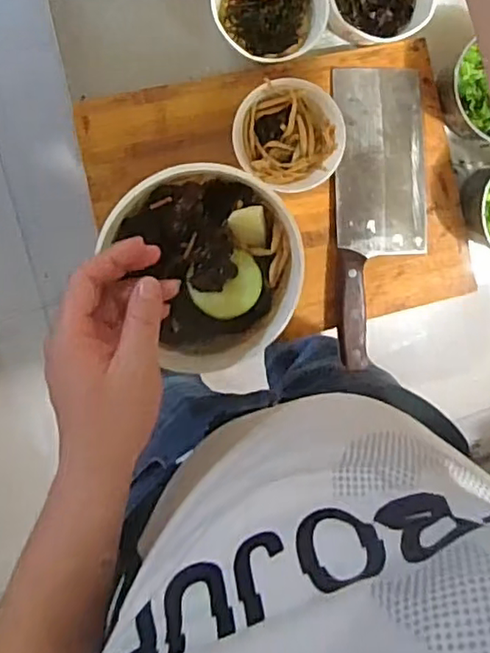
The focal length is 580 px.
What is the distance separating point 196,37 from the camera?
0.589 meters

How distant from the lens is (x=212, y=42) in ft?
1.951

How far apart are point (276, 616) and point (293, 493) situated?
0.204ft

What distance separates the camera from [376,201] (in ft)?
2.058

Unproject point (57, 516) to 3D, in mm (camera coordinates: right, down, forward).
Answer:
(-112, 102, 417)

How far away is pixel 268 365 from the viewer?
1.227 meters

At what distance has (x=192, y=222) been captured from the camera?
509mm

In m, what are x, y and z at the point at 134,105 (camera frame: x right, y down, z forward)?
(-0.118, -0.240, 0.585)

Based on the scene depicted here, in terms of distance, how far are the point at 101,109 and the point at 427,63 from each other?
1.202ft

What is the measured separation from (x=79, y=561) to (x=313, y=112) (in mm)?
423

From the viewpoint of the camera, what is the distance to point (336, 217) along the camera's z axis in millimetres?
629

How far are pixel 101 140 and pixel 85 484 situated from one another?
34.2 centimetres

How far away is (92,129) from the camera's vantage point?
0.587 m

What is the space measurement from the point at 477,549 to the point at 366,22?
491mm

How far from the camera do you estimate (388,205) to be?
629 millimetres

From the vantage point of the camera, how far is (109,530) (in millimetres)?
420

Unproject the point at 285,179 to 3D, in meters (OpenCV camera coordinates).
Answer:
(0.044, -0.161, 0.587)
